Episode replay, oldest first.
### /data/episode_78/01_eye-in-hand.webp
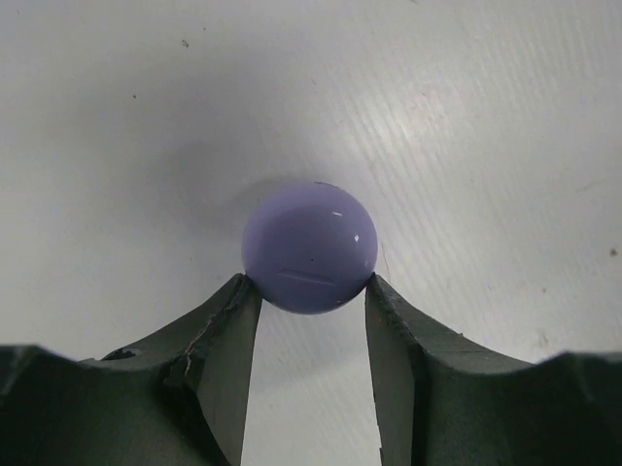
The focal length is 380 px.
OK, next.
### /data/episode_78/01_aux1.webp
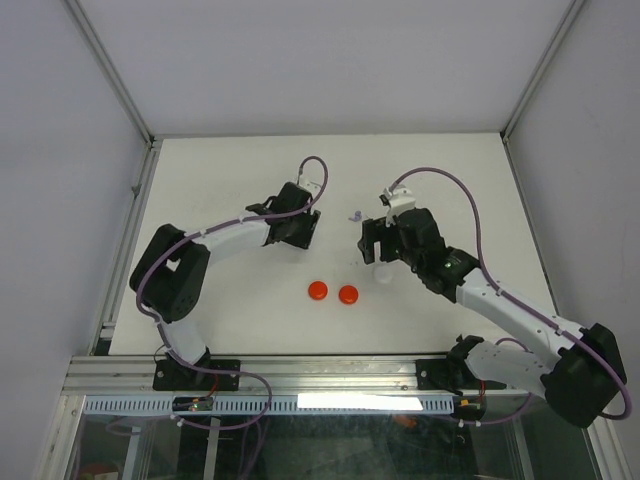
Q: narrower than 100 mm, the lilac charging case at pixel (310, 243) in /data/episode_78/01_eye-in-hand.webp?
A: Yes.
